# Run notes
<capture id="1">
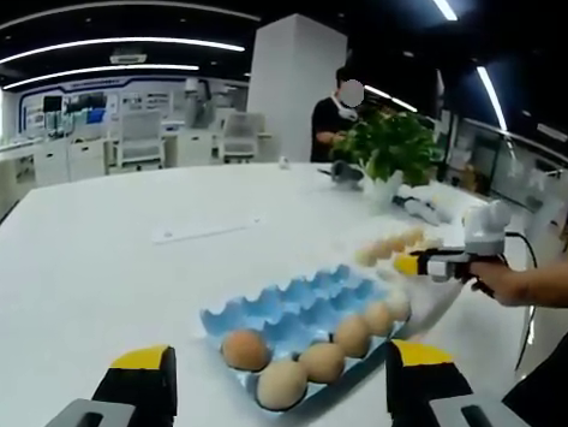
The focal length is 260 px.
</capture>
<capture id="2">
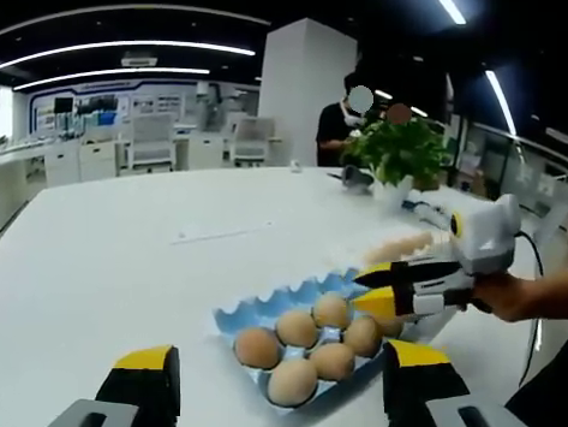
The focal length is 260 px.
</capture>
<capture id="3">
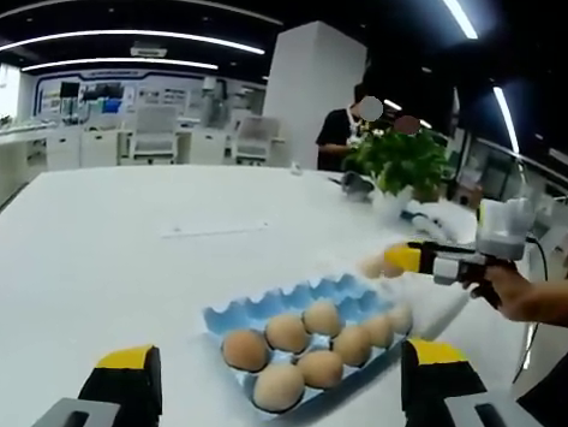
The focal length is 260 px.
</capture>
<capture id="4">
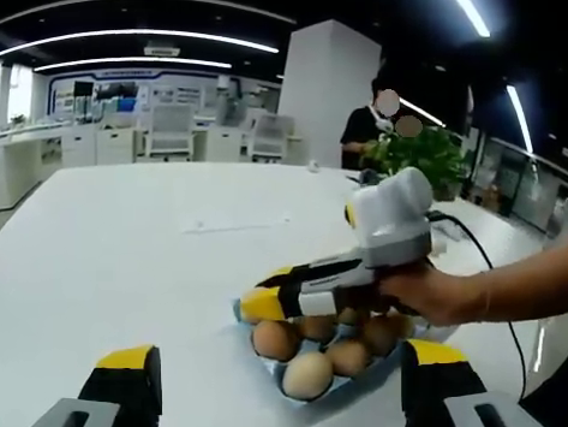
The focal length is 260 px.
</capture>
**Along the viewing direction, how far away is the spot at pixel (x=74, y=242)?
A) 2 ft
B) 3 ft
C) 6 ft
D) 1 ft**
D

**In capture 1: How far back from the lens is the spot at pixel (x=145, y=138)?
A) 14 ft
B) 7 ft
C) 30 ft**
B

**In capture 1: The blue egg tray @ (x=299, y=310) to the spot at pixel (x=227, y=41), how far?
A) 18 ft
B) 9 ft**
A

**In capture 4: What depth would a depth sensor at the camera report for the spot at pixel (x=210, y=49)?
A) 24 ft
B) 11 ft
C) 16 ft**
C

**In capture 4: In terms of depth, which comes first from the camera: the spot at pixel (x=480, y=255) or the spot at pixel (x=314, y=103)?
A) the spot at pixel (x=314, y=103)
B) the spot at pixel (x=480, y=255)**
B

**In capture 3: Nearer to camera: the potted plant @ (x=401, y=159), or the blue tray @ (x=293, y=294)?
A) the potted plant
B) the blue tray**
B

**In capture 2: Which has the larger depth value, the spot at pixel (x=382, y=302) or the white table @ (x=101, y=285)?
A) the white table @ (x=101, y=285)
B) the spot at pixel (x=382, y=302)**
A

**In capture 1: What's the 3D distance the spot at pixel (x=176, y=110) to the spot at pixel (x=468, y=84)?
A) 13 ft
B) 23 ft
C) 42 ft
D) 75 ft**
B

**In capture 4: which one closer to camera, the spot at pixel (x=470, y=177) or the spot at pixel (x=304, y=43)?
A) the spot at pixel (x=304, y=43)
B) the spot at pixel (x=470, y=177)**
B

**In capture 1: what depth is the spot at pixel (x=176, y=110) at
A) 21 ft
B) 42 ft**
A

